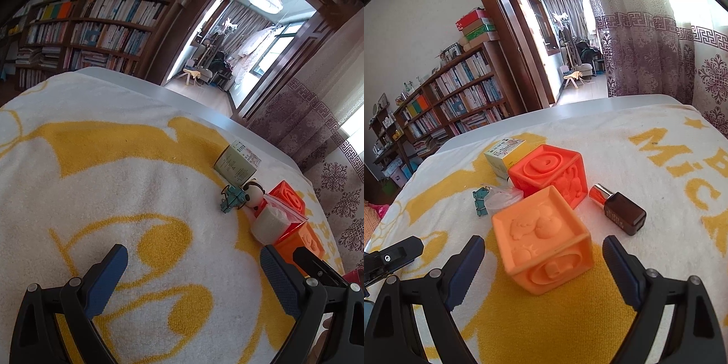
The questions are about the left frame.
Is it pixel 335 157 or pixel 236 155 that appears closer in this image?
pixel 236 155

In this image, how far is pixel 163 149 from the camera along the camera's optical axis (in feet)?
0.740

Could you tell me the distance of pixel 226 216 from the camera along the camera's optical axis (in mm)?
193

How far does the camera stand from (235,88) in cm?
347.2

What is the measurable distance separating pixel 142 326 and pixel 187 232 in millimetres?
94

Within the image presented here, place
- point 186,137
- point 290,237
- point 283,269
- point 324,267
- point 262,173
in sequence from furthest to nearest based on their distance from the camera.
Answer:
point 262,173 > point 186,137 > point 290,237 > point 324,267 > point 283,269

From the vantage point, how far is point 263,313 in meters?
0.121

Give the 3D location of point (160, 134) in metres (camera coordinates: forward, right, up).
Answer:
(0.247, -0.031, 0.071)

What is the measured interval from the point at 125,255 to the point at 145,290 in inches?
1.19

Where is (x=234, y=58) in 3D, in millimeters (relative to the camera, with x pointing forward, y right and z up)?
(2863, 1039, 2667)

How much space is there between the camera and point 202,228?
16.6 centimetres

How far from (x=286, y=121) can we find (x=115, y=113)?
58.2 centimetres

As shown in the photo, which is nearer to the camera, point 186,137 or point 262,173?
point 186,137

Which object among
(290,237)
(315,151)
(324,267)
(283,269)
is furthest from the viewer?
(315,151)

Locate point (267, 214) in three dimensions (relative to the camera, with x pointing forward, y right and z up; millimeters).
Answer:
(171, 95, -35)

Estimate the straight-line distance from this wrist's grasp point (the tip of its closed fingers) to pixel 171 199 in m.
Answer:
0.058

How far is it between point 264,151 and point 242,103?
1.207 m

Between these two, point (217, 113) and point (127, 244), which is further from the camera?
point (217, 113)

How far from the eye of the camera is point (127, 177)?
0.552 feet

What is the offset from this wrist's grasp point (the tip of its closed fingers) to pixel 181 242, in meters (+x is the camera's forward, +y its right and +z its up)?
(0.020, -0.010, -0.007)

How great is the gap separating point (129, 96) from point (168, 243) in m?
0.281

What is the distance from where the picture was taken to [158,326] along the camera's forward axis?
0.290ft

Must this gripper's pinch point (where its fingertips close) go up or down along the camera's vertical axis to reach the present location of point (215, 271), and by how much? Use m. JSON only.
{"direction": "down", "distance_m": 0.035}

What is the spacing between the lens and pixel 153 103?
12.42 inches

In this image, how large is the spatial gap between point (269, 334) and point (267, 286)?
58mm

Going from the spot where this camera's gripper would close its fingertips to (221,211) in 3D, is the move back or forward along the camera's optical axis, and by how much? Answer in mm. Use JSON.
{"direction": "forward", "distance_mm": 69}

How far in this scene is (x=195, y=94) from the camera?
2.768 m
